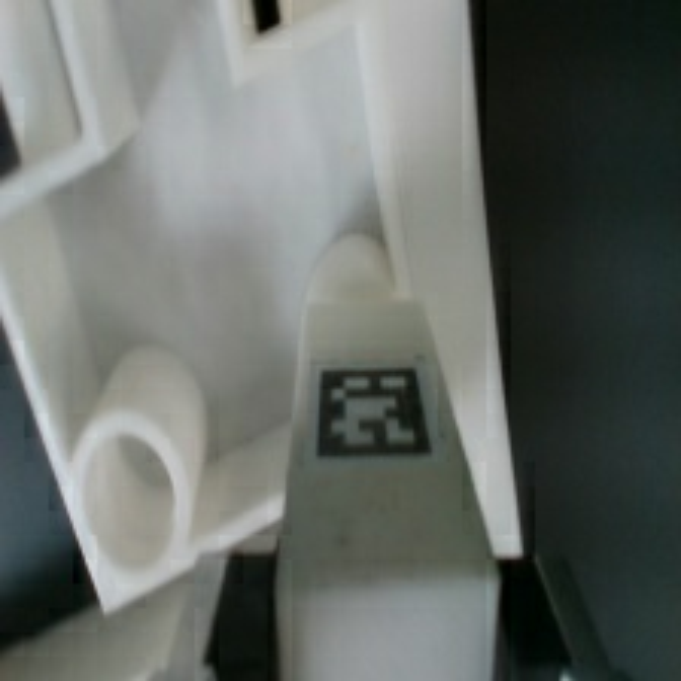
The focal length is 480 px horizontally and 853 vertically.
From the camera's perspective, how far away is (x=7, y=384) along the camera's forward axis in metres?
0.154

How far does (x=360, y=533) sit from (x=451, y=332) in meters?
0.066

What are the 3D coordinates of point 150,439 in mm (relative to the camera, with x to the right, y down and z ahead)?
(-52, 16, 129)

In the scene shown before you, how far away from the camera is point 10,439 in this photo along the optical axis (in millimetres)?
158

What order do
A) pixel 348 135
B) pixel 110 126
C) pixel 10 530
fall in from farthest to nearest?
pixel 10 530 > pixel 348 135 > pixel 110 126

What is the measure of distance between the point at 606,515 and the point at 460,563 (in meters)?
0.143

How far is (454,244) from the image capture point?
0.122m

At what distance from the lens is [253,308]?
0.151 m

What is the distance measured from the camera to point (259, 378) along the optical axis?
0.512 feet

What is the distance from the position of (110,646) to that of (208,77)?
10.9 centimetres

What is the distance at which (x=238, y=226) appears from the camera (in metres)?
0.145

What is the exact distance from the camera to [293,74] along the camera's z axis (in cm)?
13.7

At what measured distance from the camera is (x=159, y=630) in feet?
0.510

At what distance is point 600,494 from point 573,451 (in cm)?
1.6

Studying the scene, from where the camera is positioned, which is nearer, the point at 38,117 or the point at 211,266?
the point at 38,117

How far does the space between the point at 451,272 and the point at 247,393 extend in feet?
0.232

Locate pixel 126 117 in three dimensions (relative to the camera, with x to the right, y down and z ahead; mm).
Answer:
(-59, -33, 129)

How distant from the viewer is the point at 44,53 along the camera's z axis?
4.77 inches

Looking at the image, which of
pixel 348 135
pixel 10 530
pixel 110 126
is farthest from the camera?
pixel 10 530

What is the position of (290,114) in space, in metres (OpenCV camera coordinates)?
(-0.016, -0.036, 0.139)

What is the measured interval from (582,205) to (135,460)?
152 mm

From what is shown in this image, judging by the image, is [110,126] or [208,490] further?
[208,490]

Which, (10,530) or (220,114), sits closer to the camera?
(220,114)
